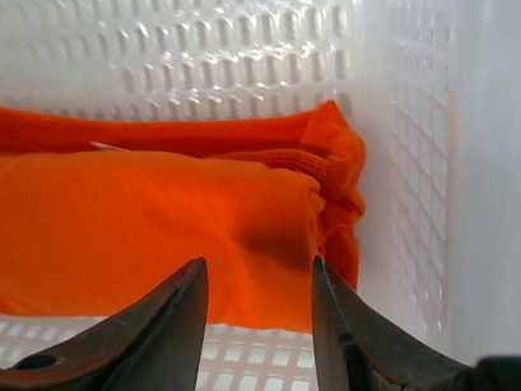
Question: Am I, at my fingertips, closer than 5 cm to the orange cloth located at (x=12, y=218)?
a: No
b: Yes
Answer: a

